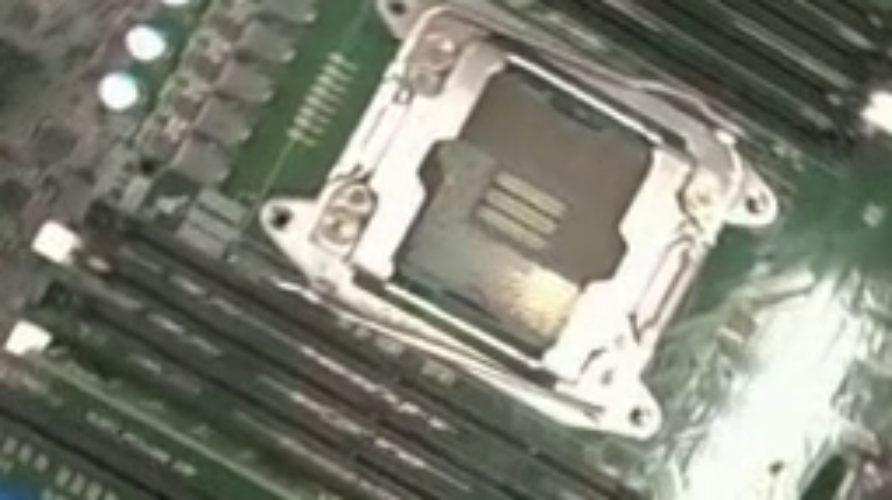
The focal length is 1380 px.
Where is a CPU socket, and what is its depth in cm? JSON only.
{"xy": [519, 218], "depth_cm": 31.5}
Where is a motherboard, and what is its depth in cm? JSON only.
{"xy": [386, 225], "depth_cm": 31.2}
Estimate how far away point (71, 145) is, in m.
0.311
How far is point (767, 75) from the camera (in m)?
0.316
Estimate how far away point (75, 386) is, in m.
0.311
